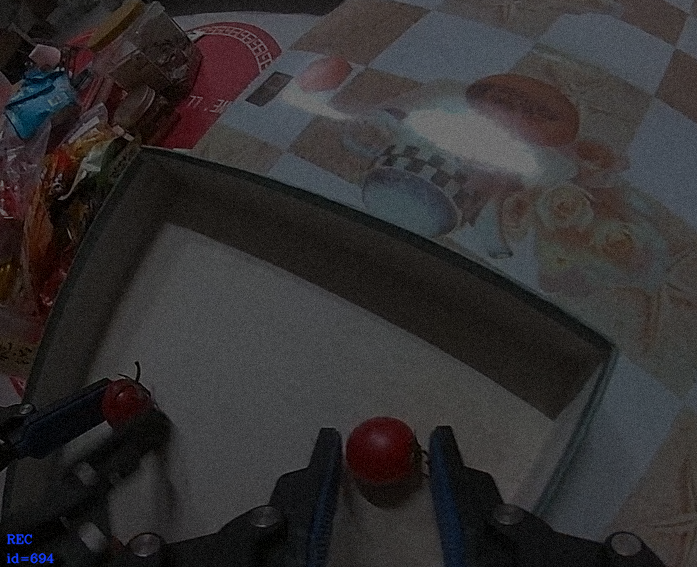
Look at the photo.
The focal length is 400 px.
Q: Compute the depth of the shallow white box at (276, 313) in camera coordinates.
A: 154 mm from the camera.
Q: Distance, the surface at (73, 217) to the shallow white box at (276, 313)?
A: My estimate is 484 mm.
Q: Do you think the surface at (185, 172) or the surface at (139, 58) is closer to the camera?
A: the surface at (185, 172)
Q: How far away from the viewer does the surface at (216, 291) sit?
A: Roughly 166 mm.
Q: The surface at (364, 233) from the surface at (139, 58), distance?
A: Around 585 mm, point to point.
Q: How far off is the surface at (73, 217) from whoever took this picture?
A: It's about 459 mm away.
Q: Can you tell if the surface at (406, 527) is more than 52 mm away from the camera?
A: yes
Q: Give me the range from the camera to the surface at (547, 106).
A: The surface at (547, 106) sits about 151 mm away.
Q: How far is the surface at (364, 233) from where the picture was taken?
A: Roughly 129 mm.
